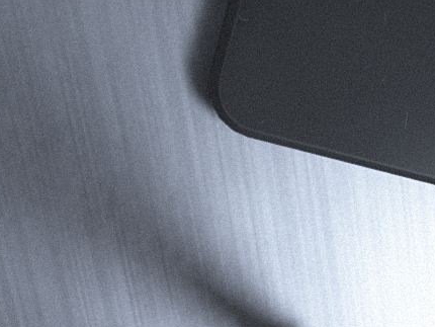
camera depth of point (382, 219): 154 mm.
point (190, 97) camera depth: 145 mm.
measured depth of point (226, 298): 154 mm.
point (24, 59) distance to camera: 140 mm.
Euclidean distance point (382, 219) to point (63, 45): 79 mm.
